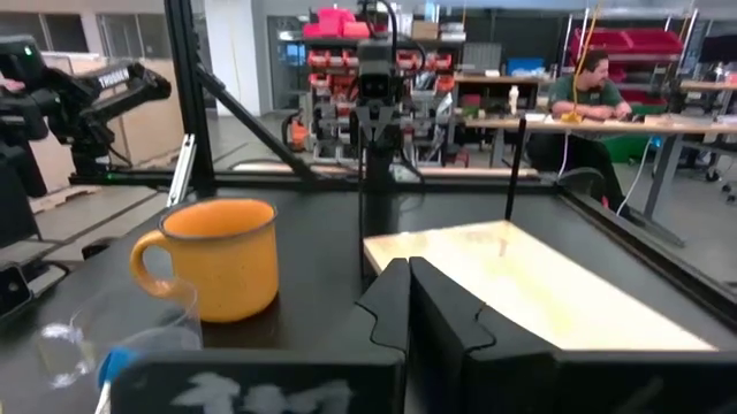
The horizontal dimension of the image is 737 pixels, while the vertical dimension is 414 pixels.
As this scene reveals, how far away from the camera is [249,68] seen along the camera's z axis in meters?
4.713

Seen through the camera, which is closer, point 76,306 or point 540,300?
point 540,300

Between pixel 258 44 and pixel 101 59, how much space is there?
1885 millimetres

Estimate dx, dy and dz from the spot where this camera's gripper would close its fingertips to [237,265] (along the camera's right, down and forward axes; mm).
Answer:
(-129, 33, 226)

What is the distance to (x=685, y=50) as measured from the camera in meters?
3.017

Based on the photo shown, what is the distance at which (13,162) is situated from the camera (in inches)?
23.11

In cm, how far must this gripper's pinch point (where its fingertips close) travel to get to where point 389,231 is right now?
44.8

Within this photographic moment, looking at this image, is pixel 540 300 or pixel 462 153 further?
pixel 462 153

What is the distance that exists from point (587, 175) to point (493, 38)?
10.063 ft

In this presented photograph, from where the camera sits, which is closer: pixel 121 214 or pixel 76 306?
pixel 76 306

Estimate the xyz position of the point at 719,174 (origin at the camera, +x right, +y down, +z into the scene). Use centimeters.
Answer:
(328.7, -31.6, 348.9)

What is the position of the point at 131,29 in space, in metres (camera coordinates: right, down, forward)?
(-2.410, -1.807, 3.744)

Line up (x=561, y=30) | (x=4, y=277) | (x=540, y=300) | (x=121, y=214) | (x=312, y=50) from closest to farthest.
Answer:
(x=540, y=300) → (x=4, y=277) → (x=312, y=50) → (x=121, y=214) → (x=561, y=30)

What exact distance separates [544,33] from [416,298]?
3.889 m

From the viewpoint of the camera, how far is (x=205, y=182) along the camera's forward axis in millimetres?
743

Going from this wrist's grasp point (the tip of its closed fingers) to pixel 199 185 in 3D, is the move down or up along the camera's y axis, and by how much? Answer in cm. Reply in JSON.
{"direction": "up", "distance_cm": 6.2}

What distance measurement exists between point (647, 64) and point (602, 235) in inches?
136.77

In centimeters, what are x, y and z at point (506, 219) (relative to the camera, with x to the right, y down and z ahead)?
(18.4, 1.5, 50.5)

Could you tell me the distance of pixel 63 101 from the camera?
676 millimetres

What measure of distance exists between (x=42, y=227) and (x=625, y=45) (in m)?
4.608

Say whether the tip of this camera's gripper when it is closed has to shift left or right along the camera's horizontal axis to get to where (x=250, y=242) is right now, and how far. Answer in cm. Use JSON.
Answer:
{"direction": "left", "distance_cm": 11.7}

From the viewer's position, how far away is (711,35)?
2.930 meters

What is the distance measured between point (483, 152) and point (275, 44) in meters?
2.946

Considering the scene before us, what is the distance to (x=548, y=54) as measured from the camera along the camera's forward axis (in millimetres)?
3338

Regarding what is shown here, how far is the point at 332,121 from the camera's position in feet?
7.364

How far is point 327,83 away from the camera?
225.2 centimetres

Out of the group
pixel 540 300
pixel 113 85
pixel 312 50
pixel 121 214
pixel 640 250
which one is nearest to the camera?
pixel 540 300
